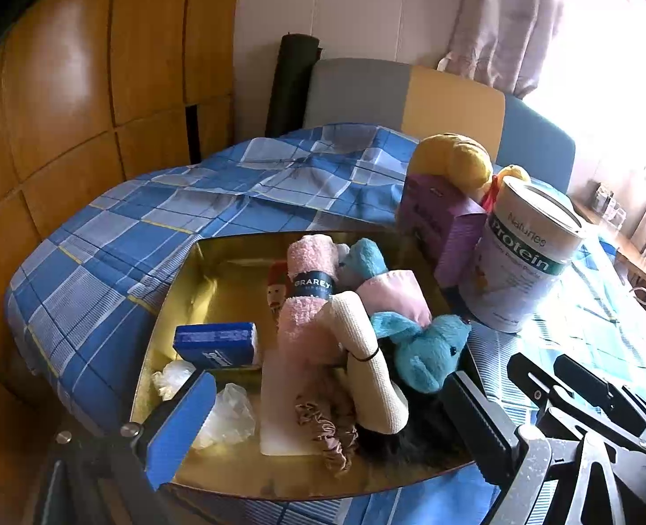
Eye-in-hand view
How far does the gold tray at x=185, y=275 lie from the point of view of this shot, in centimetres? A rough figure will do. Estimated at 29 cm.
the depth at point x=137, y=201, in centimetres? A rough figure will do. I'd estimate 53 cm.
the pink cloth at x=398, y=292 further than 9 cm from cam yes
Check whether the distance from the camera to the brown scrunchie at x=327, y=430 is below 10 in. yes
